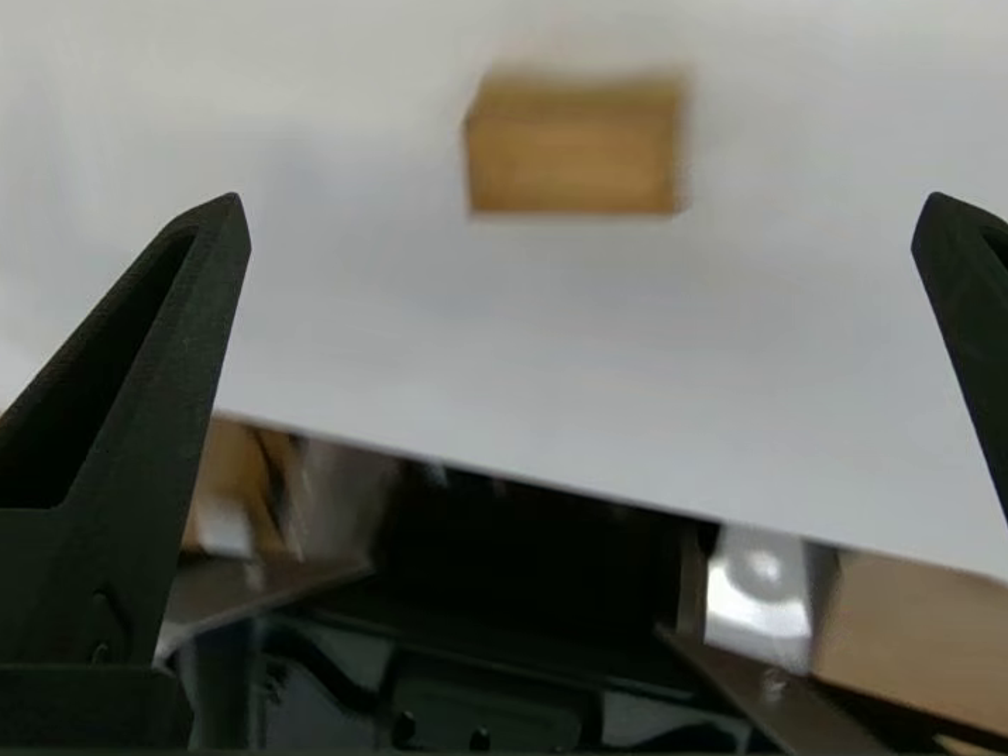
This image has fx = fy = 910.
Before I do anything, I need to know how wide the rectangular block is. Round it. 6 centimeters
